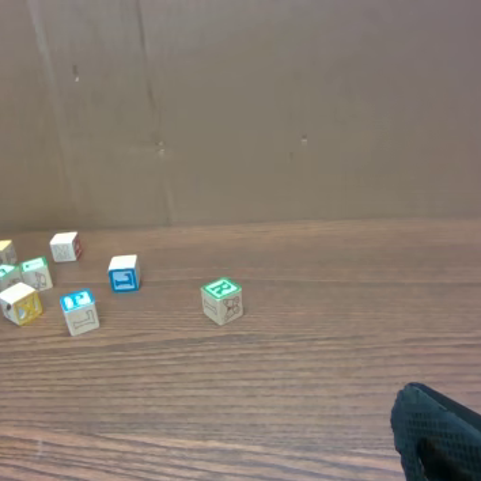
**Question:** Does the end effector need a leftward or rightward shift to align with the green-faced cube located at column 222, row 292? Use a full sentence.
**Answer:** With the gripper as reference, the green-faced cube located at column 222, row 292 sits to the right.

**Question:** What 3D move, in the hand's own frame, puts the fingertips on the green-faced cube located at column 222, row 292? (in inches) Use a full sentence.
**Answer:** Using the gripper's own axes, the move from the fingertips to the green-faced cube located at column 222, row 292 is 1.3 in right, 5.7 in down and 11.3 in forward.

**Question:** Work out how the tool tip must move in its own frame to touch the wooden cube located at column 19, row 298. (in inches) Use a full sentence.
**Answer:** Using the gripper's own axes, the move from the fingertips to the wooden cube located at column 19, row 298 is 6.8 in left, 6.7 in down and 12.5 in forward.

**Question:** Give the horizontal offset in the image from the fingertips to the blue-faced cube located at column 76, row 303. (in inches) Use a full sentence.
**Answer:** The lateral move that lines the hand up with the blue-faced cube located at column 76, row 303 is 4.2 in left.

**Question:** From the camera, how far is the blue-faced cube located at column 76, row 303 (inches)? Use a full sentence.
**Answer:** From where the picture was taken, the blue-faced cube located at column 76, row 303 is about 17.1 in away.

